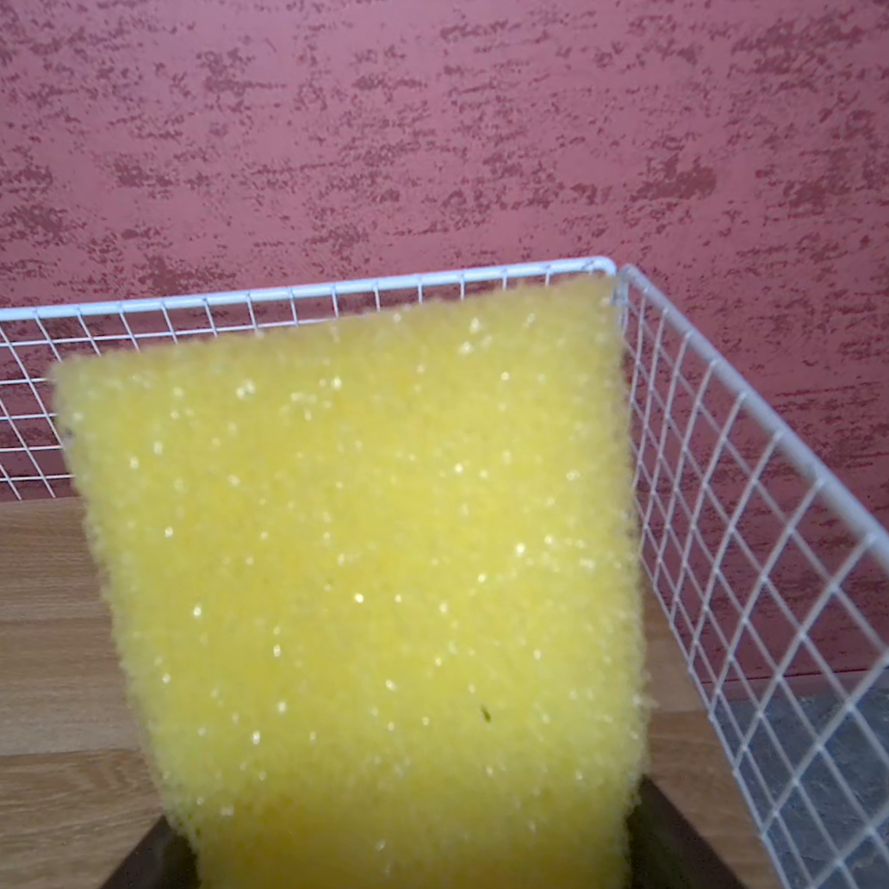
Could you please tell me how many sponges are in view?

There is one sponge in view.

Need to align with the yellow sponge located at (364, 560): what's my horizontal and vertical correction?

left 0.004 m, then up 0.051 m

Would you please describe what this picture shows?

A porous yellow sponge is held up close to the camera, in front of a white wire basket with a wood-look surface below and a mottled reddish-pink wall behind.

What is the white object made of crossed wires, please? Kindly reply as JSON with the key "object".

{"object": "wire basket"}

